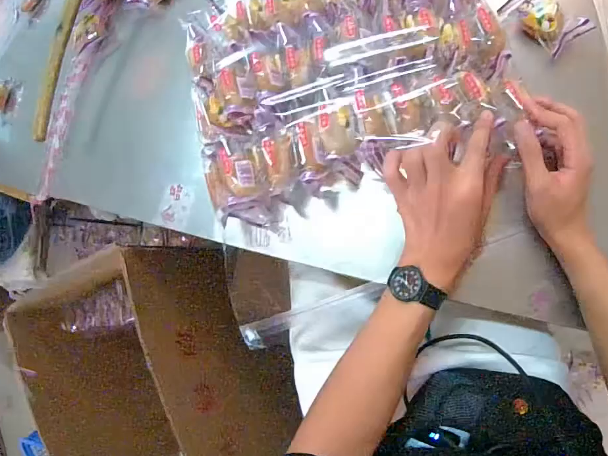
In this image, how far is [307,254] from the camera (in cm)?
44.1

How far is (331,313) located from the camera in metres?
0.528

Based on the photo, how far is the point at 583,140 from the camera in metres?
0.304

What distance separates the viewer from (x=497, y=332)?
457 mm

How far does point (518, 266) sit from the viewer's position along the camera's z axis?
371mm

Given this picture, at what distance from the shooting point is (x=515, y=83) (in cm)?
32.8

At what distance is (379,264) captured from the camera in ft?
1.459

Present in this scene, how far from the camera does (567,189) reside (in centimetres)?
30.8

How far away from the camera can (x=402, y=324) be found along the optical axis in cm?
34.3
